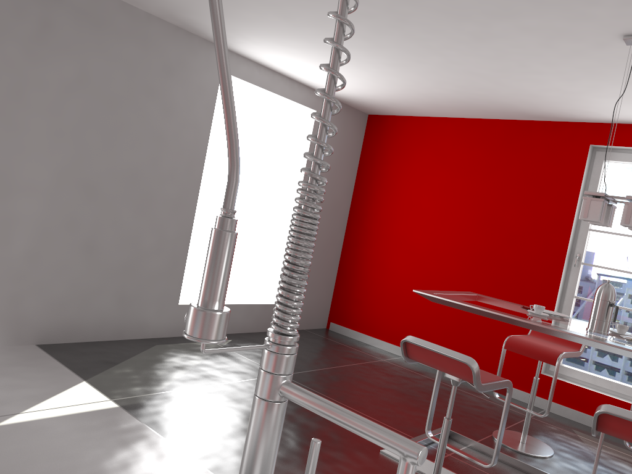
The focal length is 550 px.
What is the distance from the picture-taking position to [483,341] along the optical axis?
17.5ft

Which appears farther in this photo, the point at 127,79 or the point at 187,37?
the point at 187,37

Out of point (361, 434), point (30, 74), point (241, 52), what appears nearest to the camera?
point (361, 434)

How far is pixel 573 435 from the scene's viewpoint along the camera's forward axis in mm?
4334

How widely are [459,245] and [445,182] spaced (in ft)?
2.27

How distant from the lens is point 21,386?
10.6 feet

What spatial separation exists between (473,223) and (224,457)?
11.8ft

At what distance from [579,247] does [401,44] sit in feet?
8.41

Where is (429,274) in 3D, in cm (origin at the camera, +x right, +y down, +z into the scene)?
(120, 40, 577)

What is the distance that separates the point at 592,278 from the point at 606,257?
21cm

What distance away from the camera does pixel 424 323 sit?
576cm

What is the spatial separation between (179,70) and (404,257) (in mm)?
3018

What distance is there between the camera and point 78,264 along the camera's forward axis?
414 cm

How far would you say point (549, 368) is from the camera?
502 centimetres

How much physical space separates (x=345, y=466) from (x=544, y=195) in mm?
3298

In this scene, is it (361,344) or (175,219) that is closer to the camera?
(175,219)

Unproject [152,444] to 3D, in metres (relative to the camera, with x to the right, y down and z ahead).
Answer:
(-0.85, 1.07, 2.83)

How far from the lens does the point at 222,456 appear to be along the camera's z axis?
9.36ft

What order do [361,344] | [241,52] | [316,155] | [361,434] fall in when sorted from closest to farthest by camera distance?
[361,434] → [316,155] → [241,52] → [361,344]

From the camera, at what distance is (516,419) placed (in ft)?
14.7

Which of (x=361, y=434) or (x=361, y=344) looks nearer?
(x=361, y=434)

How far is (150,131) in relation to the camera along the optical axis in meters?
4.39

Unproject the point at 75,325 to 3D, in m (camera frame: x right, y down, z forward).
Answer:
(-1.85, 0.68, 4.21)
